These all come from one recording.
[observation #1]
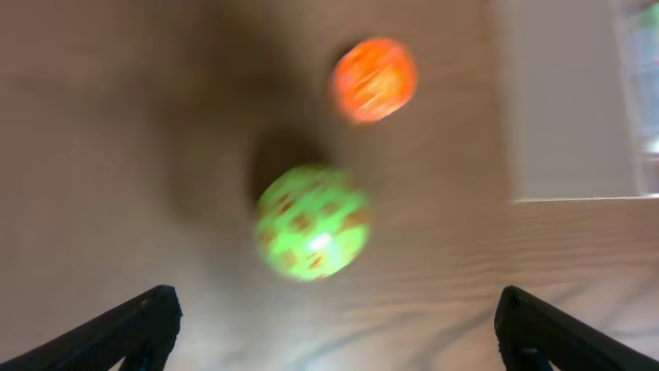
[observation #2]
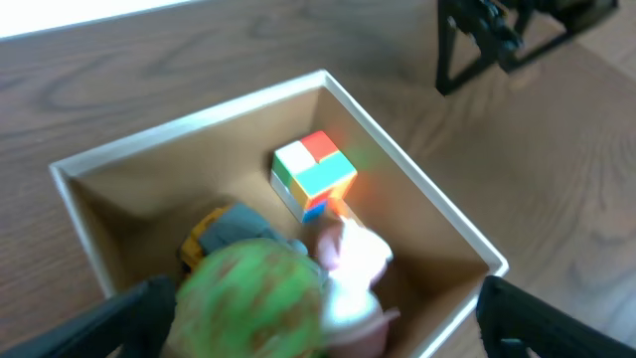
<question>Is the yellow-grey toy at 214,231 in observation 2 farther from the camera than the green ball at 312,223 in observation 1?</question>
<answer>Yes.</answer>
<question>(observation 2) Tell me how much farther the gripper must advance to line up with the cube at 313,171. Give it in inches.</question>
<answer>About 6.5 inches.</answer>
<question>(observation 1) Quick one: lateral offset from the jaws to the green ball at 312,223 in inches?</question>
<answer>Left by 0.4 inches.</answer>
